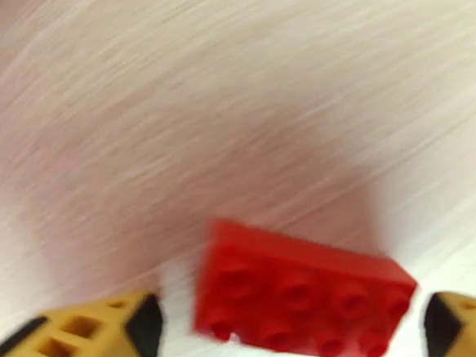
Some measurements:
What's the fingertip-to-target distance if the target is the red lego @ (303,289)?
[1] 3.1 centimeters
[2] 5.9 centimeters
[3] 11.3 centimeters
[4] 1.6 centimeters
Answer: [4] 1.6 centimeters
